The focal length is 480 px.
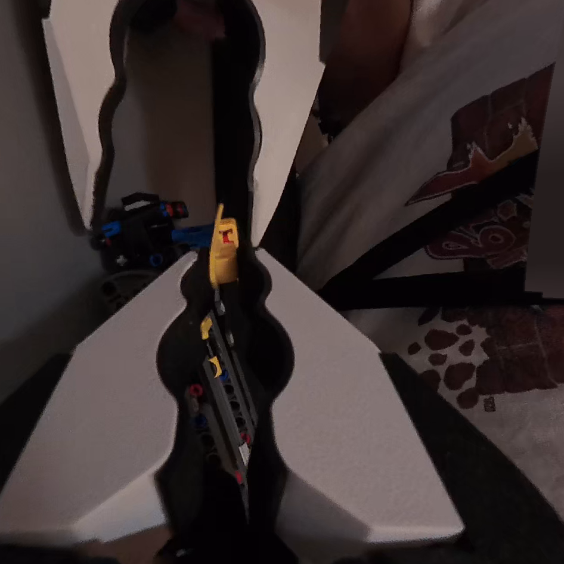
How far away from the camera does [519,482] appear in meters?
0.074

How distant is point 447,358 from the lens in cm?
21.1

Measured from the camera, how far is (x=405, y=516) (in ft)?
0.219

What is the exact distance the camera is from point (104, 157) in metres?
0.154

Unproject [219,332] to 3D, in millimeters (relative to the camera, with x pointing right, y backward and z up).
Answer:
(-24, -170, -19)

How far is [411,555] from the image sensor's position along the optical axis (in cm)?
6.2

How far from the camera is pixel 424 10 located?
328mm

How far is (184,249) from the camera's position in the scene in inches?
7.04

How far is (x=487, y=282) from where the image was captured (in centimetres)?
20.7

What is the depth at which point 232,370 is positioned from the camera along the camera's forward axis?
18.3cm

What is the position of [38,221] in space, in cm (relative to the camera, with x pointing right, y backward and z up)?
(-8.7, -16.2, 2.1)

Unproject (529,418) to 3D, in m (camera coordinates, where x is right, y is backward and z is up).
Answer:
(0.089, -0.185, -0.051)
